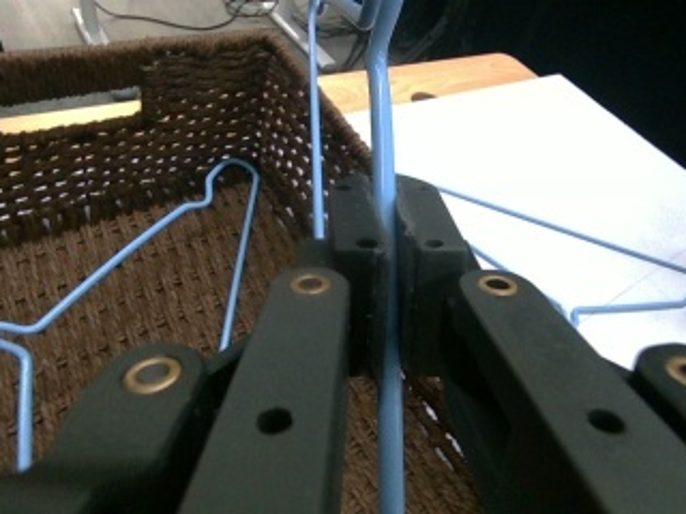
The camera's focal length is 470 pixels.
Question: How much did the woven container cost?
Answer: The photo doesn't show its price, so I can't tell.

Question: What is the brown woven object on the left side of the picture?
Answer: A wicker-style basket

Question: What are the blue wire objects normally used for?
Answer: They are hangers, normally used for hanging up clothes.

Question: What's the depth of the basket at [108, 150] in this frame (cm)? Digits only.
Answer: 31.1

